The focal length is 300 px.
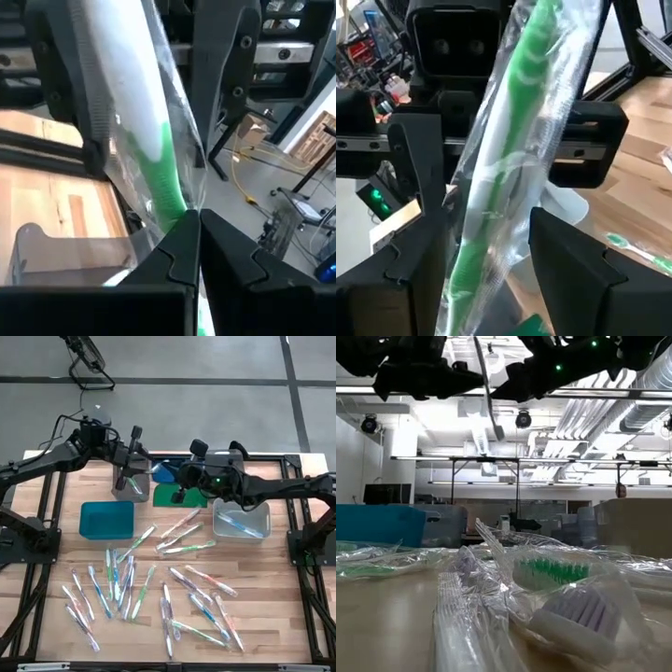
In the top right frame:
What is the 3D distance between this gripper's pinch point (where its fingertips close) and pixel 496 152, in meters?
0.026

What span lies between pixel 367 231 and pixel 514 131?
2993 millimetres

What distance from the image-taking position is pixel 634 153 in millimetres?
572

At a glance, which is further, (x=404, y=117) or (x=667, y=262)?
(x=667, y=262)

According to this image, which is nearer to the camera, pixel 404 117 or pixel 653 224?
pixel 404 117

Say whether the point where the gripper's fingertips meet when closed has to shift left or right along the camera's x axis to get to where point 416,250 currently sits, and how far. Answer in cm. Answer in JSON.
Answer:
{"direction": "left", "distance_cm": 1.7}

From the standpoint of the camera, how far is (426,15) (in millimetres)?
142

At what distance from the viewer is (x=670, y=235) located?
1.366ft

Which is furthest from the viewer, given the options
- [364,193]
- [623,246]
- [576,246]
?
[364,193]

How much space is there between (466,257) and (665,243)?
37.5 centimetres

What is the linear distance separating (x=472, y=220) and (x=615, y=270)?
0.057m

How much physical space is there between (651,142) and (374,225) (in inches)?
106.94

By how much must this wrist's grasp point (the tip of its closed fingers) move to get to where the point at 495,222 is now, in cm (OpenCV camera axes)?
(0.0, 0.0, 0.4)

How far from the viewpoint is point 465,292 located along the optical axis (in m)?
0.116

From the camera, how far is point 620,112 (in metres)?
0.171

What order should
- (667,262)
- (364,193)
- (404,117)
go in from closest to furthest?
1. (404,117)
2. (667,262)
3. (364,193)

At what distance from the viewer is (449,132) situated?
0.173 metres

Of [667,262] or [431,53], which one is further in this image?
[667,262]

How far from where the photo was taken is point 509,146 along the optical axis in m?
0.115

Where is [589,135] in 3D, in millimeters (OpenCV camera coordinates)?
(48, -19, 181)

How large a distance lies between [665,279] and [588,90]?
31.98 inches

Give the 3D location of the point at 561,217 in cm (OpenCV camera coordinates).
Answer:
(9.1, 8.0, 50.7)

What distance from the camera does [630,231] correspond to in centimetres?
44.6

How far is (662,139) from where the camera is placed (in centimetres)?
56.8

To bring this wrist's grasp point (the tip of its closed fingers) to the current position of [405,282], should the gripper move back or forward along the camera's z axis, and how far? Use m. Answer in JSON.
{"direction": "back", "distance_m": 0.054}

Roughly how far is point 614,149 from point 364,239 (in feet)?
9.391

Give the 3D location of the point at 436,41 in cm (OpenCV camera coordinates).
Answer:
(-3.5, -6.6, 15.4)
